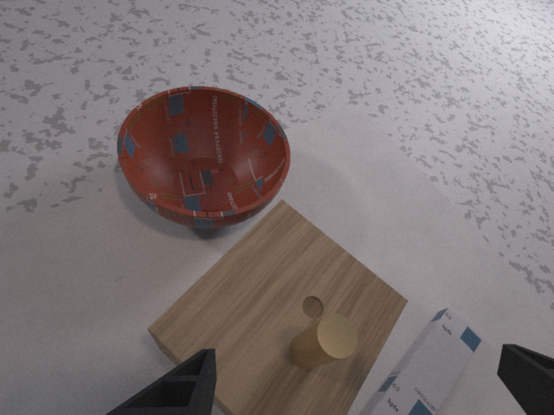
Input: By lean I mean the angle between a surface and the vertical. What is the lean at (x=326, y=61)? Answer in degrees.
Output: 90
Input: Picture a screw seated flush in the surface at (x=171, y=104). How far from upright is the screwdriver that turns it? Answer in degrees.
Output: 83
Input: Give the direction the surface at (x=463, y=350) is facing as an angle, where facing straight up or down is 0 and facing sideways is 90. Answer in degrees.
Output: 0
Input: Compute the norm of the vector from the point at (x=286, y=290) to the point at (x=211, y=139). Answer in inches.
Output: 6.3
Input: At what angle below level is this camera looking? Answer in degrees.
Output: 57
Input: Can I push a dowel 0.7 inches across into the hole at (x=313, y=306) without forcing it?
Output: No.
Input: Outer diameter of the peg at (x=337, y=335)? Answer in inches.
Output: 0.6
